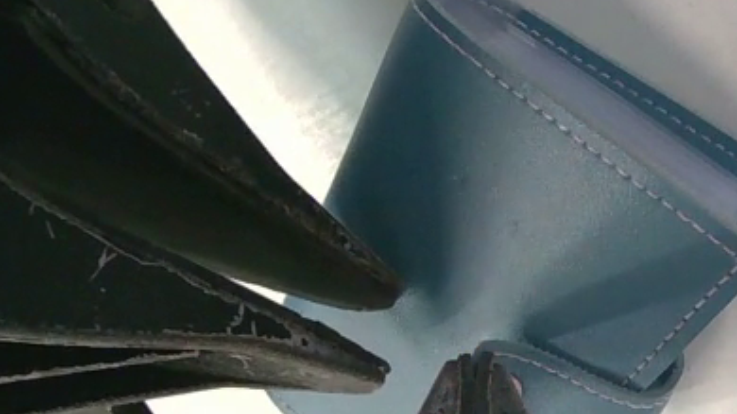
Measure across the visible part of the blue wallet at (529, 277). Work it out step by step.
True size ≈ 7.5 cm
Edge pixels: (331, 192), (687, 345)
Size in pixels = sqrt((687 - 331)^2 + (345 - 192)^2) = 387 px
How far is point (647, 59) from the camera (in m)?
0.146
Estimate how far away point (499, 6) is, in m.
0.150
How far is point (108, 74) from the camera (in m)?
0.103
